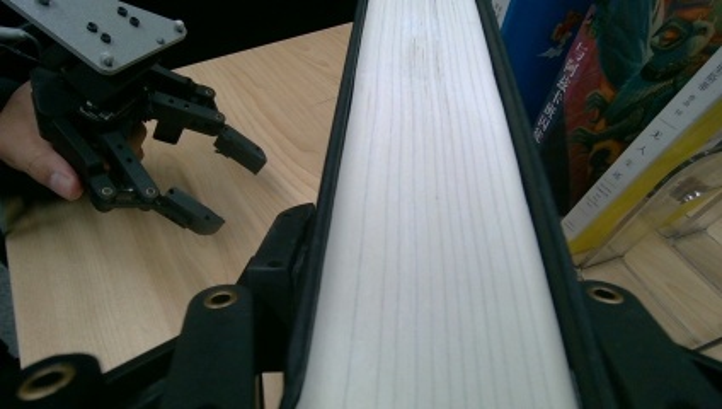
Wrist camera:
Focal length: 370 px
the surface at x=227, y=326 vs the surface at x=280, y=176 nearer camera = The surface at x=227, y=326
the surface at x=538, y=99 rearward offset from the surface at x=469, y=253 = 0.229 metres
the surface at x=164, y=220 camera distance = 0.306 metres
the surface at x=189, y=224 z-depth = 0.241 metres
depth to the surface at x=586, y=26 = 0.204 metres
